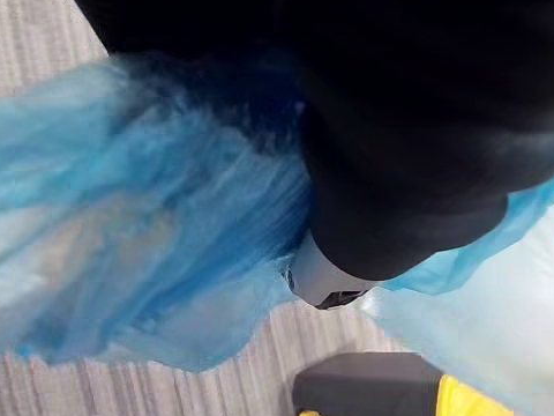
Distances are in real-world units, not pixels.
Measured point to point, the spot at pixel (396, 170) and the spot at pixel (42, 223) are 78 mm apart.
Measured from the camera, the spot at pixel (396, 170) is 62 mm away.
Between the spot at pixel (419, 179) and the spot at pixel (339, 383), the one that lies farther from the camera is the spot at pixel (339, 383).
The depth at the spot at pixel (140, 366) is 615 mm.
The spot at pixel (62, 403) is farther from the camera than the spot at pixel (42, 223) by 449 mm.
